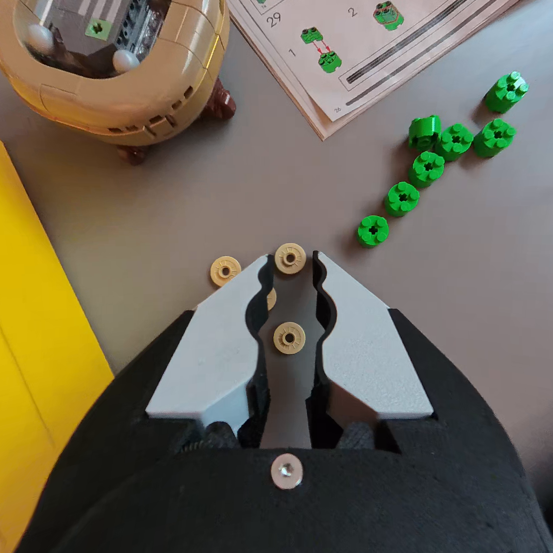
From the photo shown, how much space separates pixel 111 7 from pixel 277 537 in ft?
0.592

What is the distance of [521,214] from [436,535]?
166mm

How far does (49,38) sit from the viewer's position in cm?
12.4

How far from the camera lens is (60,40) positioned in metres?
0.126

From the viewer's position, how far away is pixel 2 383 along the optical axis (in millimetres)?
105

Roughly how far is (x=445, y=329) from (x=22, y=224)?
0.236 m

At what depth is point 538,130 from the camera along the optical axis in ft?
0.469

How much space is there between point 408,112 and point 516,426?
0.594 feet

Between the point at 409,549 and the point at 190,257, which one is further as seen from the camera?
the point at 190,257

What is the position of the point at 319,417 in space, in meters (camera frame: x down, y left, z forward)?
(0.076, -0.024, 0.146)

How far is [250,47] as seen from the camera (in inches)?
6.64

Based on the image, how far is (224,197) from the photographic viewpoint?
16.4 centimetres

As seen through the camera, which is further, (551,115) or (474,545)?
(551,115)

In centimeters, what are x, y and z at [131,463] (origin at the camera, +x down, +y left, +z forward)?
(3.7, 2.9, 5.6)

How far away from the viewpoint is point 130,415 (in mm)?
66

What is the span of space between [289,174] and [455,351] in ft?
0.442

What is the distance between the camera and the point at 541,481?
0.129m

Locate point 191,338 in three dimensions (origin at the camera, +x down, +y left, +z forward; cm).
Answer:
(1.9, 2.6, 8.6)

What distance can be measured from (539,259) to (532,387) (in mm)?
68

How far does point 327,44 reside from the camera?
6.37 inches

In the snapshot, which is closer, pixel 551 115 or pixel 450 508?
pixel 450 508
